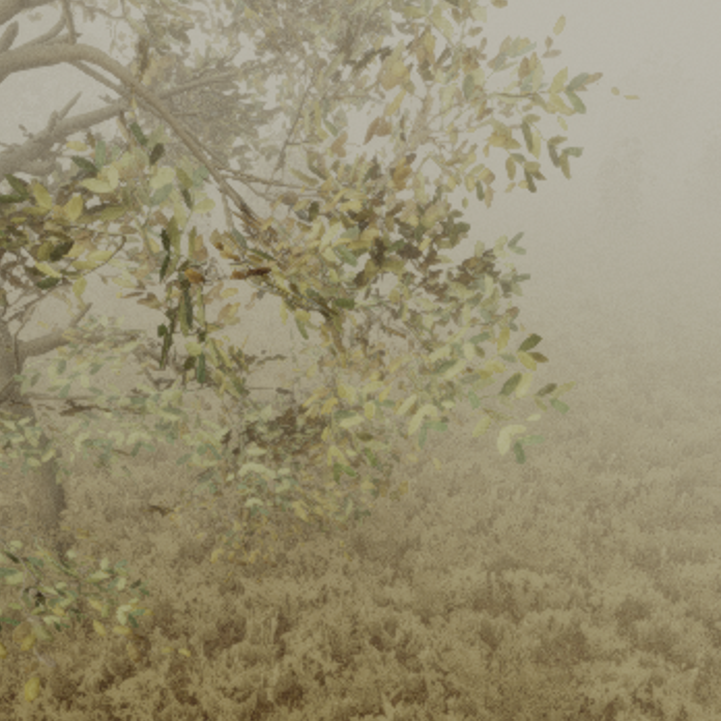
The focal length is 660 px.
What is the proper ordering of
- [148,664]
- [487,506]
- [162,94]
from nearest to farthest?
[148,664] → [162,94] → [487,506]

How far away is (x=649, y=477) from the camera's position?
32.2 feet

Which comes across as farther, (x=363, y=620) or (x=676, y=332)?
(x=676, y=332)

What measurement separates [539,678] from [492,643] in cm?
122

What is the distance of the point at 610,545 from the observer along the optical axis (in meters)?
8.51

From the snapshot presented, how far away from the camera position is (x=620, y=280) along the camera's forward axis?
65.9ft

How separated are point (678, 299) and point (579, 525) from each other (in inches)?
455

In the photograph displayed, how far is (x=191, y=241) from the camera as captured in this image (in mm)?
2829

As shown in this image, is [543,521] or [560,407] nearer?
[560,407]

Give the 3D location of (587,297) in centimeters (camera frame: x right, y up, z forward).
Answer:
(628, 162, 1908)

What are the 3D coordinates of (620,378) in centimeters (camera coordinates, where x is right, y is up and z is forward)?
(500, -43, 1309)

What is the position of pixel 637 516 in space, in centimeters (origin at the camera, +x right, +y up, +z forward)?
(384, -223, 921)

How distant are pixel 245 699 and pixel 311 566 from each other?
221cm

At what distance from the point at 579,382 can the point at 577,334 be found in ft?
8.73

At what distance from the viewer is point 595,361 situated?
1413 cm

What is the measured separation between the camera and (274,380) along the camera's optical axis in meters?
13.1

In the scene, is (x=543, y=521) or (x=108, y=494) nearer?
(x=543, y=521)

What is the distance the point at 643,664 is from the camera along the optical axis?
7.02 meters

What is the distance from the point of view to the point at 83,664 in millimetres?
6338

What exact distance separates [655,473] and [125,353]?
25.8 feet

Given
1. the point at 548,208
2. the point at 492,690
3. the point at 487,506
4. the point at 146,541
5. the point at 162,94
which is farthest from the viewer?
the point at 548,208

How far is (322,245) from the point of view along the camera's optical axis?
137 inches

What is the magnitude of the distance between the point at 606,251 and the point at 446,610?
751 inches
